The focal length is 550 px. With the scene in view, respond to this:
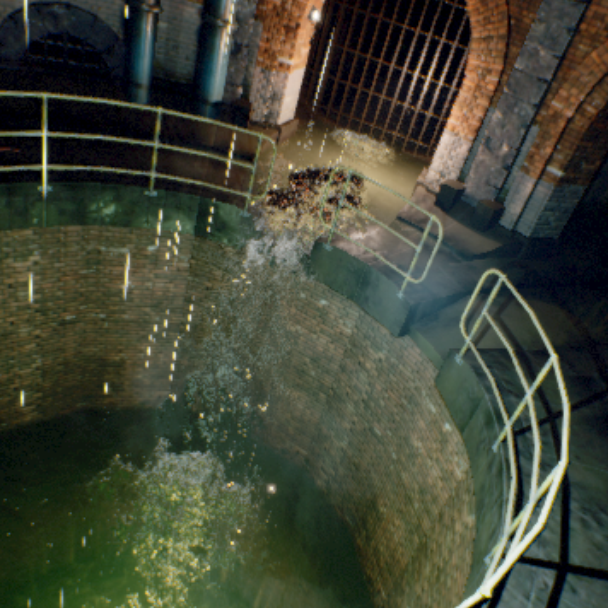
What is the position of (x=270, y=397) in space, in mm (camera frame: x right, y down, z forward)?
(-625, 1849, 10849)

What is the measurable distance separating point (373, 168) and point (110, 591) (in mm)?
12292

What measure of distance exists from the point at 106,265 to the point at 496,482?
23.0ft

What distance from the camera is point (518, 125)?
9303 millimetres

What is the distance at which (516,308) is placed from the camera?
873 centimetres

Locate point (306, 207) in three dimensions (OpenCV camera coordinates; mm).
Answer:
(77, -1734, 9898)

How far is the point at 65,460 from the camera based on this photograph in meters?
11.7

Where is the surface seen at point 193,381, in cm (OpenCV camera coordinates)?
(-219, 158, 1117)

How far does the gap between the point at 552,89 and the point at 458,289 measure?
381 cm

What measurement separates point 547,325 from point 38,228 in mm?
7968

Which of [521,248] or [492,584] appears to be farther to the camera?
[521,248]

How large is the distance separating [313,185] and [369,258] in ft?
10.0

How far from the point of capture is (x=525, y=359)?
7.25 m

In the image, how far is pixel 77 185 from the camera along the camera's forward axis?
26.4 ft

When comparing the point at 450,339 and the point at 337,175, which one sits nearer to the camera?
the point at 450,339

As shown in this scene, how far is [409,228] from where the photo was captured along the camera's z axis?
32.1 feet

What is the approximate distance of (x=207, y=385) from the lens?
11167mm

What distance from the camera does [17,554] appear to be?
12550 millimetres

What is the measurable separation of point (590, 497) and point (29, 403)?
9.28 m

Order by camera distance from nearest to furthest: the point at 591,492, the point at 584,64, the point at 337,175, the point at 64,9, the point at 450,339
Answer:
the point at 591,492 → the point at 450,339 → the point at 584,64 → the point at 64,9 → the point at 337,175

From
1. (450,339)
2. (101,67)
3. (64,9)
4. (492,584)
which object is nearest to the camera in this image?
(492,584)

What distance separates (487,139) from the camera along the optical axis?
9.72 m

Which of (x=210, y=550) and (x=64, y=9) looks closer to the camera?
(x=64, y=9)
